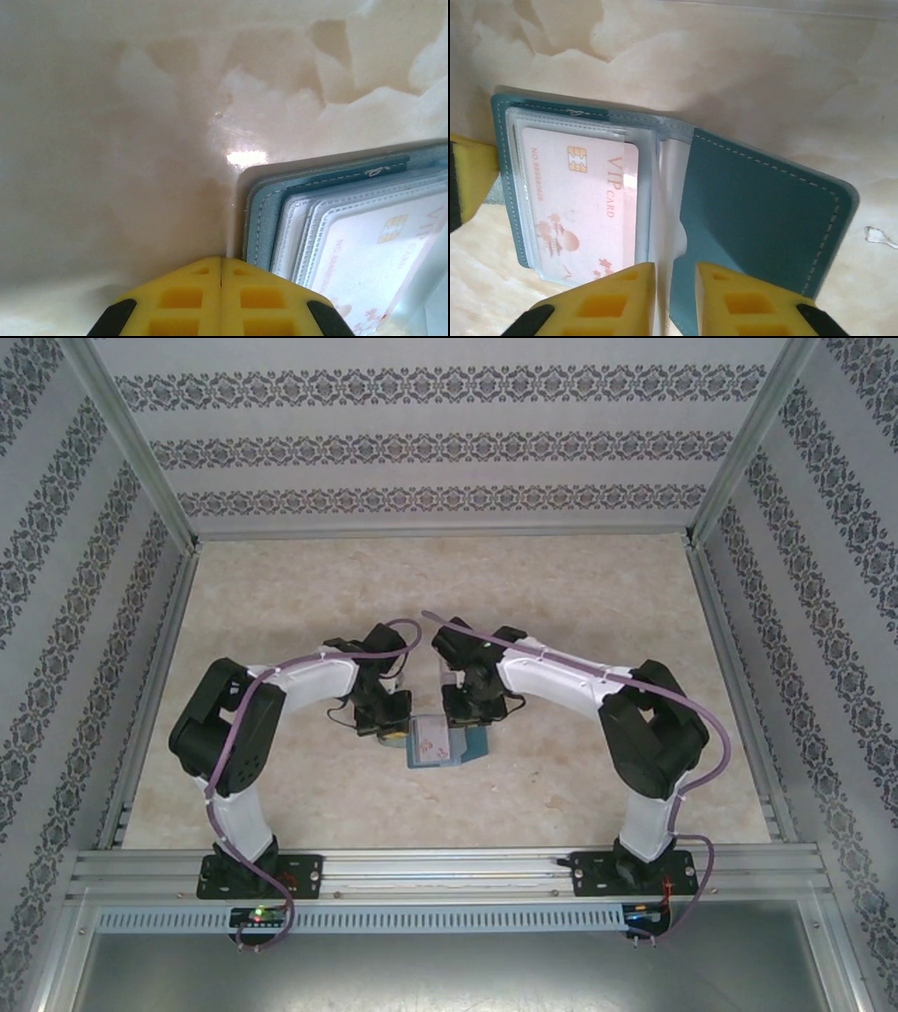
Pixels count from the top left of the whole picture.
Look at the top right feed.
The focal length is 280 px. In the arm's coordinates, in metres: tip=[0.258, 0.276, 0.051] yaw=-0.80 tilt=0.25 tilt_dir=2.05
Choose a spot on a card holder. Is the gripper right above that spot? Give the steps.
Card holder: at (758, 224)
Going straight down, the gripper lands at: (688, 235)
Gap right in the image ≈ 0.025 m
Gap up in the image ≈ 0.017 m
Image right, in the arm's axes = (cos(yaw), sin(yaw)) = (cos(-0.80), sin(-0.80)) = (0.697, -0.717)
Image up, in the arm's axes = (-sin(yaw), cos(yaw)) = (0.717, 0.697)
Move = gap right × image right + gap up × image up = 0.025 × (0.697, -0.717) + 0.017 × (0.717, 0.697) = (0.030, -0.006) m
New position = tip + move = (0.258, 0.276) + (0.030, -0.006) = (0.288, 0.270) m
Distance to move = √(0.030² + (-0.006)²) = 0.031 m
Lined up (within 0.02 m)? 0.031 ≥ 0.02, so no
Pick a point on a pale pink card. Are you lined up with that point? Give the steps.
Pale pink card: at (580, 196)
Going straight down, the gripper lands at: (688, 235)
Gap right in the image ≈ -0.052 m
Gap up in the image ≈ 0.010 m
Image right, in the arm's axes = (cos(yaw), sin(yaw)) = (cos(-0.80), sin(-0.80)) = (0.697, -0.717)
Image up, in the arm's axes = (-sin(yaw), cos(yaw)) = (0.717, 0.697)
Move = gap right × image right + gap up × image up = -0.052 × (0.697, -0.717) + 0.010 × (0.717, 0.697) = (-0.029, 0.044) m
New position = tip + move = (0.258, 0.276) + (-0.029, 0.044) = (0.229, 0.320) m
Distance to move = √((-0.029)² + 0.044²) = 0.053 m
Lined up (within 0.02 m)? 0.053 ≥ 0.02, so no
